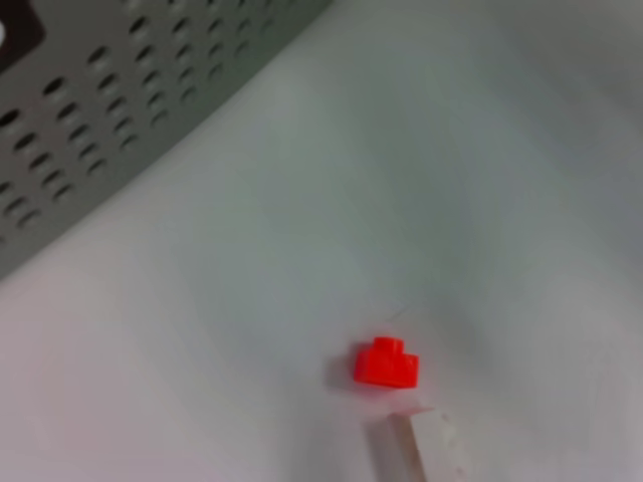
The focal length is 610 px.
Q: Edge to edge, how wide is the red block?
A: 0.8 in
Q: How far is the red block from where the picture was taken?
A: 7.1 in
